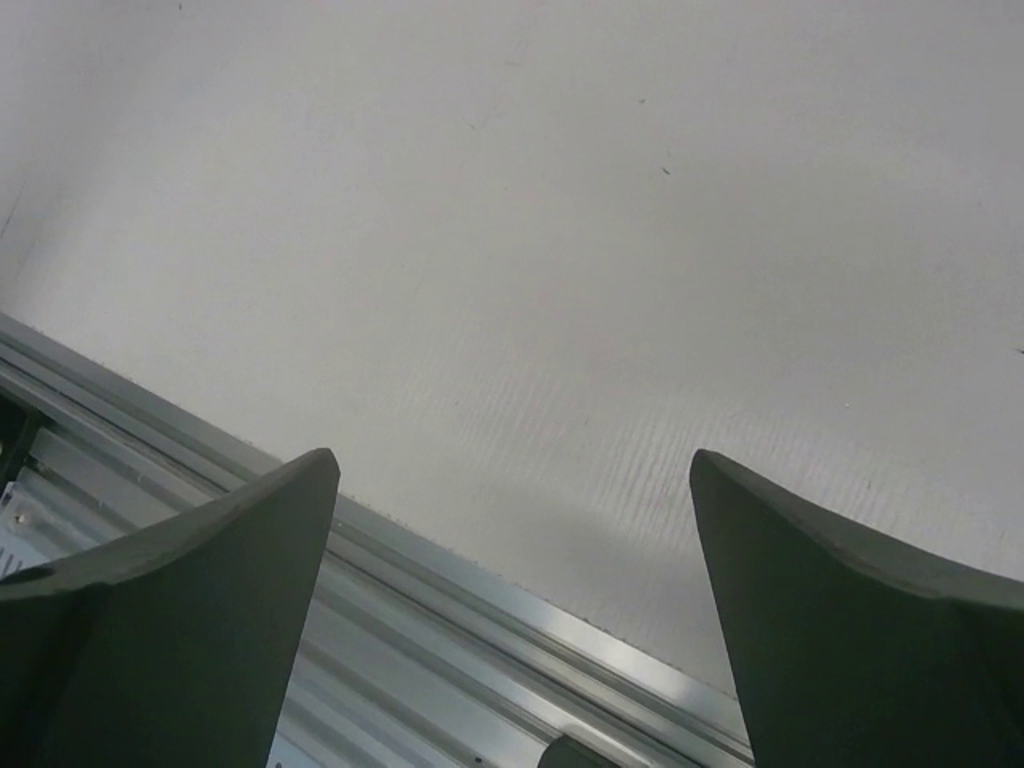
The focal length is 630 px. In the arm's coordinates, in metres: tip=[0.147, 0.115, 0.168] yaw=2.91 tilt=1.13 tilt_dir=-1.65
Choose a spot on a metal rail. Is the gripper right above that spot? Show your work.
Metal rail: at (448, 624)
Where the gripper would land: (620, 497)
Gap right in the image ≈ -0.089 m
Gap up in the image ≈ -0.061 m
Image right, in the arm's axes = (cos(yaw), sin(yaw)) = (cos(2.91), sin(2.91)) = (-0.973, 0.230)
Image up, in the arm's axes = (-sin(yaw), cos(yaw)) = (-0.230, -0.973)
Move = gap right × image right + gap up × image up = -0.089 × (-0.973, 0.230) + (-0.061) × (-0.230, -0.973) = (0.101, 0.039) m
New position = tip + move = (0.147, 0.115) + (0.101, 0.039) = (0.248, 0.154) m
Length of the move = √(0.101² + 0.039²) = 0.108 m
Lined up (within 0.02 m)? 0.108 ≥ 0.02, so no
